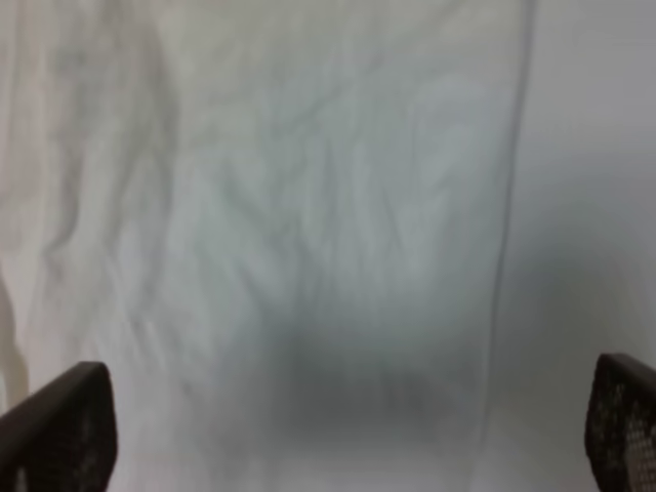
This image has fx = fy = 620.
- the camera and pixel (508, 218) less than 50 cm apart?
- Yes.
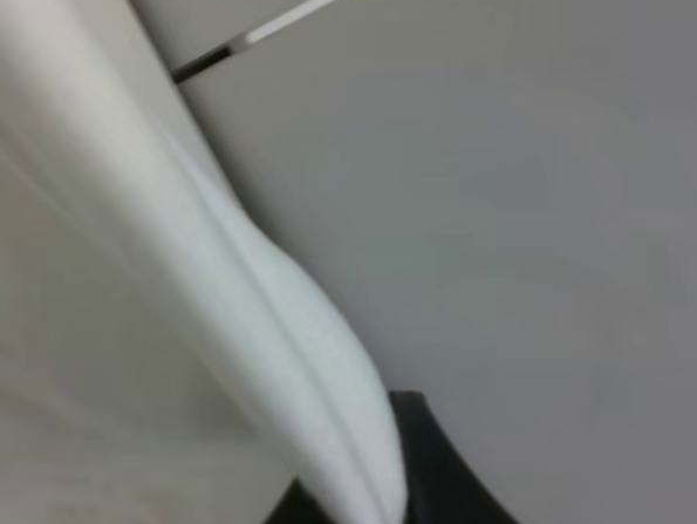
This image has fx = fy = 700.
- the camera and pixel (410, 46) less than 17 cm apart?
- No.
